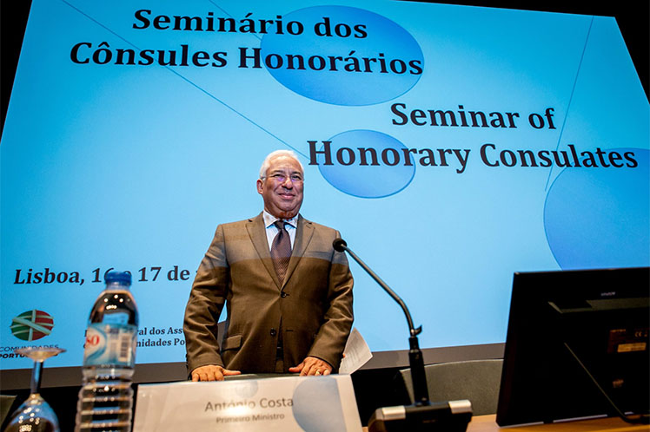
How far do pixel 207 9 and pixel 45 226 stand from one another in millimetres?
1589

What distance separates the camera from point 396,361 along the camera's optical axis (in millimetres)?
2219

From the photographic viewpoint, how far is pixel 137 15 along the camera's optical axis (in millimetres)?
2707

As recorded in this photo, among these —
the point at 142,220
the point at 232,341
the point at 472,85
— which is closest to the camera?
the point at 232,341

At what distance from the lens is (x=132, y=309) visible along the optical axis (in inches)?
48.3

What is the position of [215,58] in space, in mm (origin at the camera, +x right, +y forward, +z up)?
(-651, 2684, 934)

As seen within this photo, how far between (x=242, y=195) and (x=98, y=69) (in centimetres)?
113

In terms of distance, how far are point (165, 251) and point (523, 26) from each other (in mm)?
2797

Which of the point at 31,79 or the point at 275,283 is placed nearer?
the point at 275,283

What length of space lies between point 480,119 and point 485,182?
1.44 feet

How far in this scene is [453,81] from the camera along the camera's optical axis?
2910mm

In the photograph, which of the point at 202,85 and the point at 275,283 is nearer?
the point at 275,283

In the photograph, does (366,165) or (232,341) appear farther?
(366,165)

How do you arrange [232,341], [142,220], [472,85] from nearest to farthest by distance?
[232,341]
[142,220]
[472,85]

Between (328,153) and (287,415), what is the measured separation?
5.74 ft

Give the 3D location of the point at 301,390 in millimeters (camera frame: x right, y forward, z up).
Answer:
(-52, 1025, -396)

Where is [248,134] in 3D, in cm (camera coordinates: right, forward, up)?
(-42, 252, 46)

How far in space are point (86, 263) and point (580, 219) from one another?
2.69m

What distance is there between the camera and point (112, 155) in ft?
7.83

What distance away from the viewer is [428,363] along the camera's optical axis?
2.23 metres

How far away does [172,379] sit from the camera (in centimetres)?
206

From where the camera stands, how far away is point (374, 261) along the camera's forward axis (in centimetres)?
236

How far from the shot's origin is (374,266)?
234 centimetres
